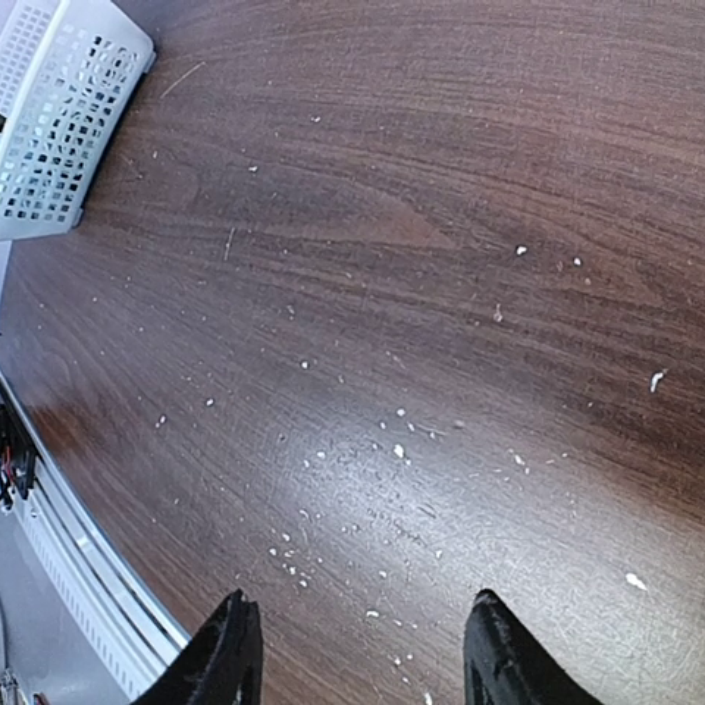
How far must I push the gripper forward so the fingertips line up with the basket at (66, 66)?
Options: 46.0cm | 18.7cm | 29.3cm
29.3cm
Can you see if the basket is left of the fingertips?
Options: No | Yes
Yes
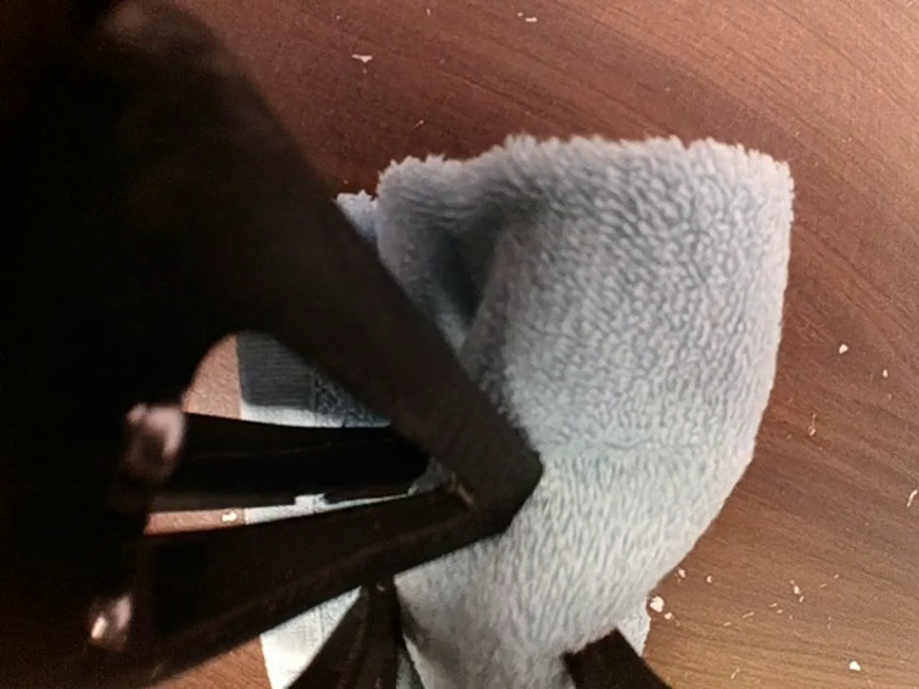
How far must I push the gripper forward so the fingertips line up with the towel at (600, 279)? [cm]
1.0cm.
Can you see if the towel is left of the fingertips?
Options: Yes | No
No
